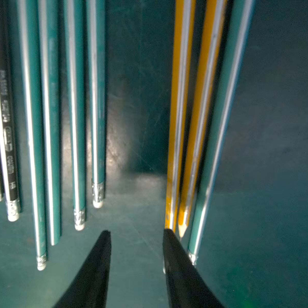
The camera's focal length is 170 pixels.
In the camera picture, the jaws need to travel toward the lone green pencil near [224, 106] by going up.
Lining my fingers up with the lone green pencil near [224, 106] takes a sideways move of 3.9 cm right.
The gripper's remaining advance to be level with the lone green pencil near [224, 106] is 2.1 cm.
